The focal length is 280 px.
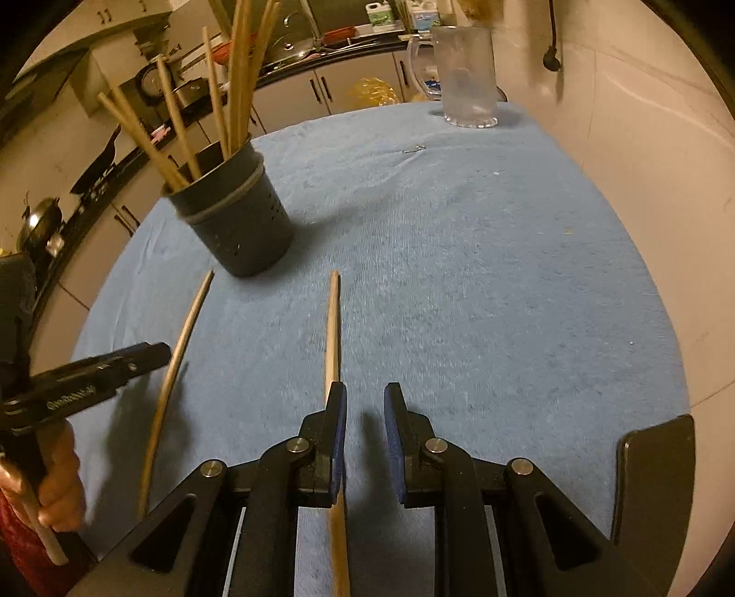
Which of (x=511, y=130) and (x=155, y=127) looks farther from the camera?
(x=155, y=127)

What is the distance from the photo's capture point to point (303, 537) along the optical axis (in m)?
0.12

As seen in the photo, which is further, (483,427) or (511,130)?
(511,130)

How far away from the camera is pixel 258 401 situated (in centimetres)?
16.4

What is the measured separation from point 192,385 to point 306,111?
142.2cm

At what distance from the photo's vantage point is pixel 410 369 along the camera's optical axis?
0.15 metres

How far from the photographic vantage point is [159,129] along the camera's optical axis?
104.2cm

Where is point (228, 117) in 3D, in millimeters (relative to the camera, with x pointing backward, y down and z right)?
(-143, -139, -93)

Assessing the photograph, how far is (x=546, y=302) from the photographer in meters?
0.15

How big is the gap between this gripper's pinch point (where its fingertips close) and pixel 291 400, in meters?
0.06

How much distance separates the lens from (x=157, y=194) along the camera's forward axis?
93.7 centimetres

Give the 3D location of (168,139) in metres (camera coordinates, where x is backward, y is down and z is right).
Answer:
(-0.927, -0.871, -0.948)

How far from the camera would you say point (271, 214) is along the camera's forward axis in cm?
20.1

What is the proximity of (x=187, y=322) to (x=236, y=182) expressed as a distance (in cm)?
12.7

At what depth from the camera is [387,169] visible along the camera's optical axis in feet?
0.87

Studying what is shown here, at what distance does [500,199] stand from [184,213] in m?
0.25

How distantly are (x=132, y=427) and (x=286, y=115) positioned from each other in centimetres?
147.3

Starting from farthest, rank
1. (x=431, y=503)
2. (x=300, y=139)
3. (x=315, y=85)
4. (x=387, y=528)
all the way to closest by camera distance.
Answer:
(x=315, y=85), (x=300, y=139), (x=387, y=528), (x=431, y=503)

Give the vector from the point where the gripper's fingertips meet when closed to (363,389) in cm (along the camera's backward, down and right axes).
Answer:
(-2.5, 0.4, -0.1)

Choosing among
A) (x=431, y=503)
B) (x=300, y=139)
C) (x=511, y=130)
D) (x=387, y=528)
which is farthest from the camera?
(x=300, y=139)

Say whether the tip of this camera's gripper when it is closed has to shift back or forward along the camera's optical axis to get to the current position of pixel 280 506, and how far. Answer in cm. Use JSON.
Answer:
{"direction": "back", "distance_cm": 7.6}

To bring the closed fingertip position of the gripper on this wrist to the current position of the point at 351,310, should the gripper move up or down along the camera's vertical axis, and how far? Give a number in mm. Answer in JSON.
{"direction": "up", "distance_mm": 41}

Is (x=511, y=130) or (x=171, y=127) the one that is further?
(x=171, y=127)

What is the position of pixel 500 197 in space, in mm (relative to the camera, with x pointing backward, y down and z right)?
(-209, -104, 120)

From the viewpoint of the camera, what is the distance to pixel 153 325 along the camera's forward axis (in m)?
0.23

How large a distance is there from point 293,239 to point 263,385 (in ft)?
0.43

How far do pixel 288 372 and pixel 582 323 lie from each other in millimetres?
189
